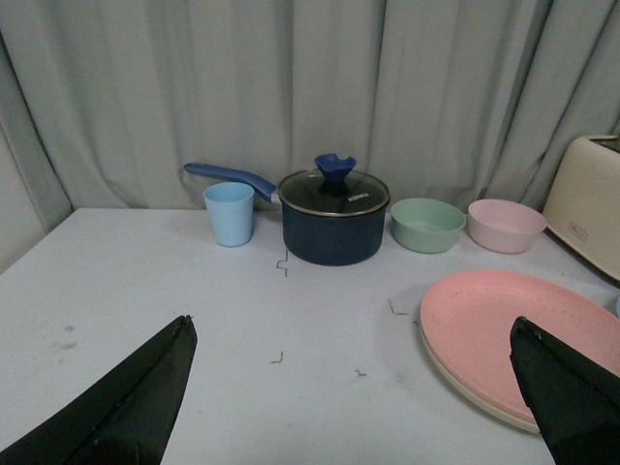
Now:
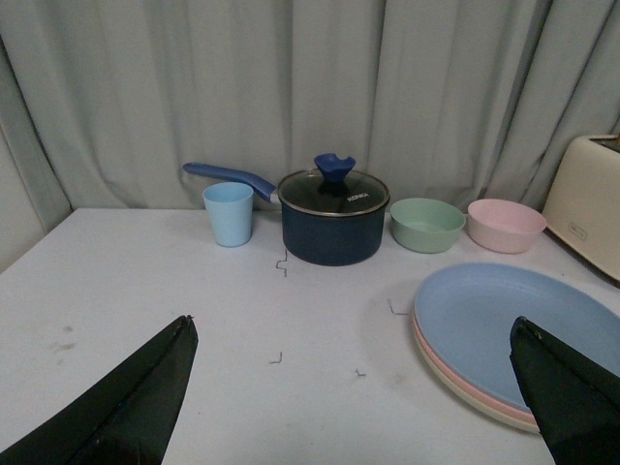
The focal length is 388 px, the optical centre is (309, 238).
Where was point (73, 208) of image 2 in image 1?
[73, 208]
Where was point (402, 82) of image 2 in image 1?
[403, 83]
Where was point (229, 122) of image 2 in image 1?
[229, 122]
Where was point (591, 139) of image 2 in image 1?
[591, 140]
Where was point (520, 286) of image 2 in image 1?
[521, 286]
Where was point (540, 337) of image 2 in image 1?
on the gripper
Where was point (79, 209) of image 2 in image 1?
[80, 209]
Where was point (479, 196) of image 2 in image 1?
[479, 196]
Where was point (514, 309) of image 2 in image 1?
[515, 309]
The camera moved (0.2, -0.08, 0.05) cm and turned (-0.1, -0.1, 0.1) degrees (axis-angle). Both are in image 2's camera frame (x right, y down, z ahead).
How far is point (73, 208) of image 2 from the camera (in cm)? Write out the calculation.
Match in image 1: (73, 208)
Lens distortion: small
Corrected for the turn = (73, 208) rotated by (0.1, 0.1, -0.1) degrees = (74, 208)
Shift in x = 74 - 73 = 1 px, too small to triangulate
Estimated depth ≈ 71.4 cm
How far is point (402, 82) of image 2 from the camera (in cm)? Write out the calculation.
Match in image 1: (403, 83)
Lens distortion: small
Corrected for the turn = (403, 83) rotated by (0.1, 0.1, -0.1) degrees = (404, 82)
Shift in x = 404 - 402 = 2 px, too small to triangulate
Estimated depth ≈ 56.2 cm
